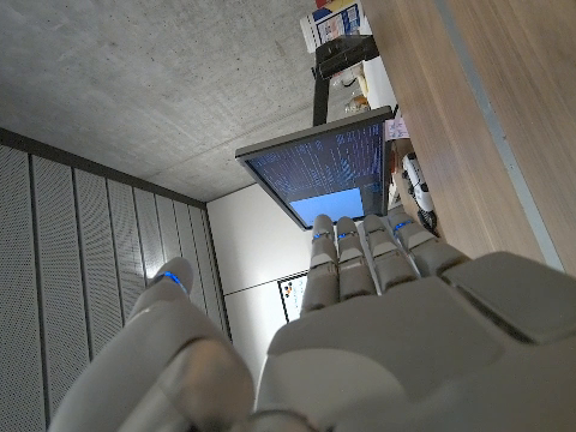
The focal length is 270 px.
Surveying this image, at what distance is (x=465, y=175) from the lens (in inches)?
13.11

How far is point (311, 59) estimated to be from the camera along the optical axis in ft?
4.375

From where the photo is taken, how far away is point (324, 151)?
0.660m

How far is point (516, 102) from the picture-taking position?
0.698ft

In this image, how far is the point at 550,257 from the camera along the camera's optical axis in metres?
0.220

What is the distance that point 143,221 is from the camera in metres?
1.821

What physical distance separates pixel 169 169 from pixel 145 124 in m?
0.475

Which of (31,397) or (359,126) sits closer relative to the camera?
(359,126)

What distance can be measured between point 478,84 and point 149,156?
1.801 metres

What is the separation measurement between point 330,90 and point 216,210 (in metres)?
1.449

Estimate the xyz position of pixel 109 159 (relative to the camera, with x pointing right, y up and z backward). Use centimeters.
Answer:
(-106.8, 31.0, -162.8)

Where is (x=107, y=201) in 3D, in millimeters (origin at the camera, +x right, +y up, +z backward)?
(-1090, 80, -1630)

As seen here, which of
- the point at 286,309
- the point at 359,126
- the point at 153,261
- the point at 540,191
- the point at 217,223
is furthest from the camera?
the point at 217,223

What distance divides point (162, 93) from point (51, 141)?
0.649 metres

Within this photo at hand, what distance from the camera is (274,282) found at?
2.274 metres

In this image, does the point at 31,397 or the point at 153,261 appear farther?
the point at 153,261

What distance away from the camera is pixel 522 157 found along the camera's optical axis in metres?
0.223

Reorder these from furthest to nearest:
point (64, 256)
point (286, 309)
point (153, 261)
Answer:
point (286, 309), point (153, 261), point (64, 256)

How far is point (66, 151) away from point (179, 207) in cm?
82.8

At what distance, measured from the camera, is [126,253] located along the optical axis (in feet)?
5.352

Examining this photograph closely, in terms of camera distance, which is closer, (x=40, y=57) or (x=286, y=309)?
(x=40, y=57)

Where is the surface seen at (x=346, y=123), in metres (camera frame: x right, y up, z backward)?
(0.127, 0.184, -0.584)

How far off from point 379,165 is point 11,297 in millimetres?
1470
